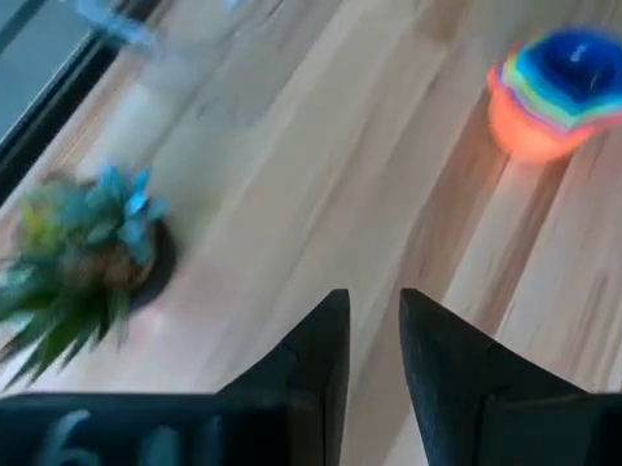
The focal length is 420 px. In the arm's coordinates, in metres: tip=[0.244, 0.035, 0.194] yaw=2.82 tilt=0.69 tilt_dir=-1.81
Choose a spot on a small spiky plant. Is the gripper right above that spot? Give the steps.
Small spiky plant: at (75, 271)
Spot straight below the gripper: (373, 357)
Error right in the picture ~ -0.163 m
Error up in the picture ~ 0.039 m
Picture right, in the arm's axes = (cos(yaw), sin(yaw)) = (cos(2.82), sin(2.82)) = (-0.949, 0.316)
Picture up, in the arm's axes = (-sin(yaw), cos(yaw)) = (-0.316, -0.949)
Move = error right * picture right + error up * picture up = -0.163 * (-0.949, 0.316) + 0.039 * (-0.316, -0.949) = (0.142, -0.089) m
New position = tip + move = (0.244, 0.035) + (0.142, -0.089) = (0.386, -0.054) m
Length of the move = sqrt(0.142**2 + (-0.089)**2) = 0.168 m
Lined up (within 0.02 m)? 0.168 >= 0.02, so no
